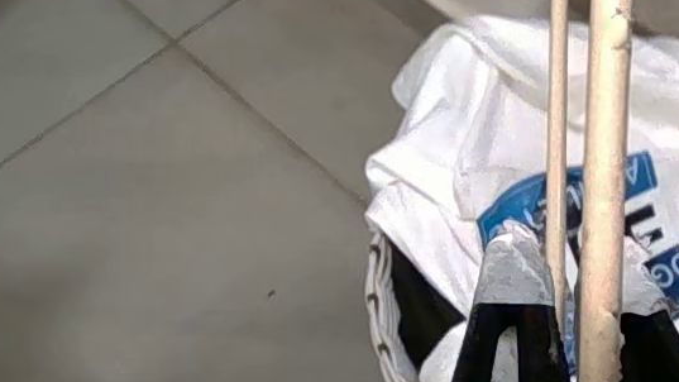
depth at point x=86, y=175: 115.9 cm
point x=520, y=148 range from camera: 60.1 cm
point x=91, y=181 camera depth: 115.1 cm
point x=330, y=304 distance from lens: 98.6 cm
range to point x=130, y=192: 113.0 cm
